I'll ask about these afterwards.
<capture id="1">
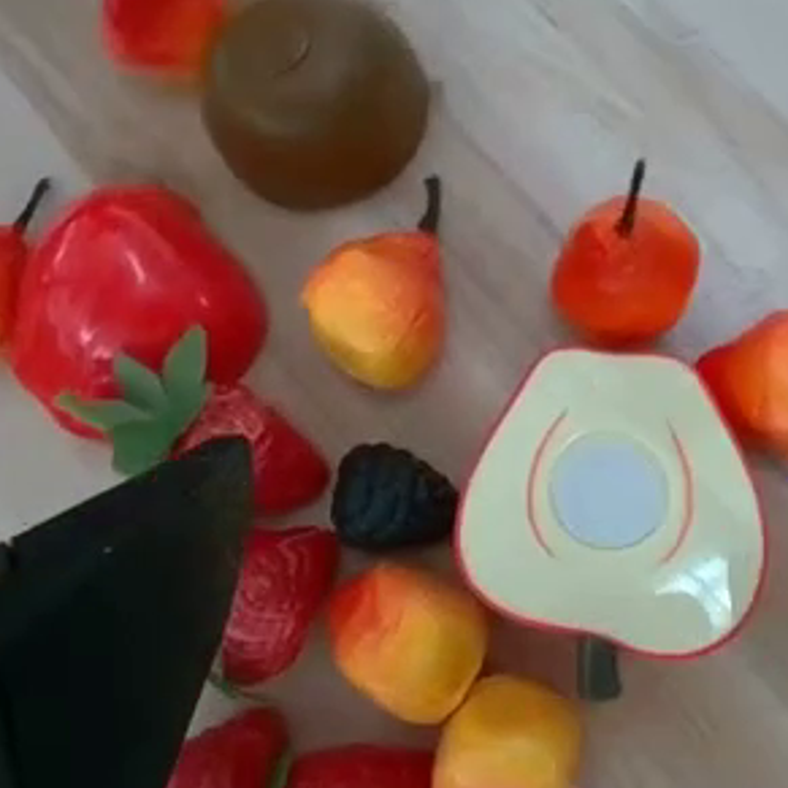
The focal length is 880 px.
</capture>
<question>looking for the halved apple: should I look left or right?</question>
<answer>right</answer>
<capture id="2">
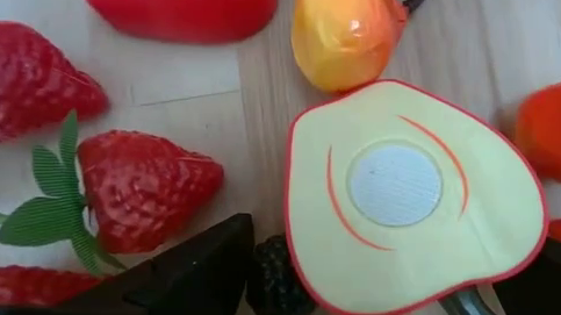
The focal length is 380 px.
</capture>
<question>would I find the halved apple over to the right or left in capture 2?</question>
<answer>right</answer>
